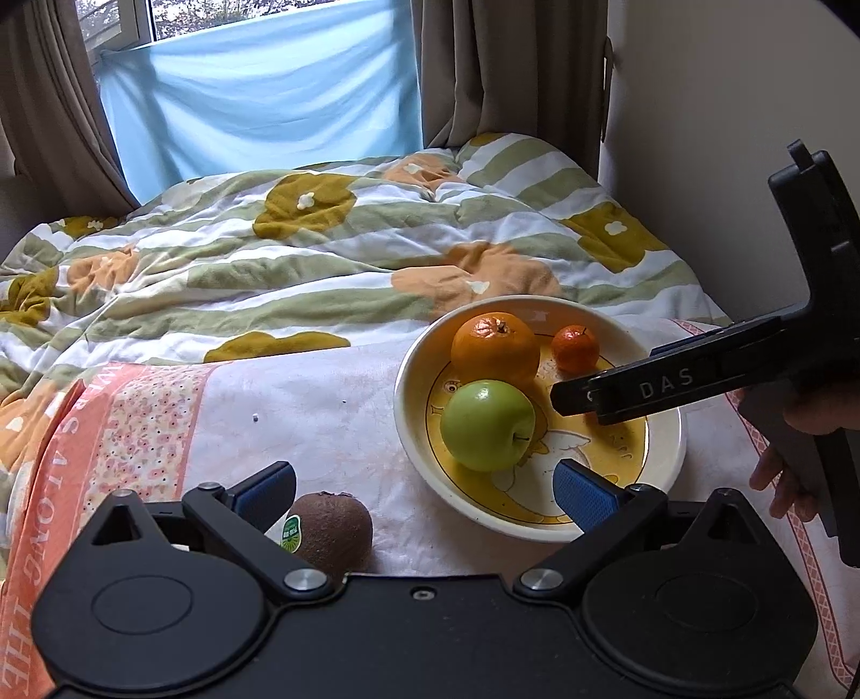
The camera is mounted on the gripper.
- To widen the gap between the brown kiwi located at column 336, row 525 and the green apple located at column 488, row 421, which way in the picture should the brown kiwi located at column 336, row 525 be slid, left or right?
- left
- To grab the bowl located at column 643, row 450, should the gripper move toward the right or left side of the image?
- right
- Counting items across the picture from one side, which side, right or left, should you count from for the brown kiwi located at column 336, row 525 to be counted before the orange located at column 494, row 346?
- left
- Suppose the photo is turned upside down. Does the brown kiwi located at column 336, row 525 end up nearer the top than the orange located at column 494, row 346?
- yes
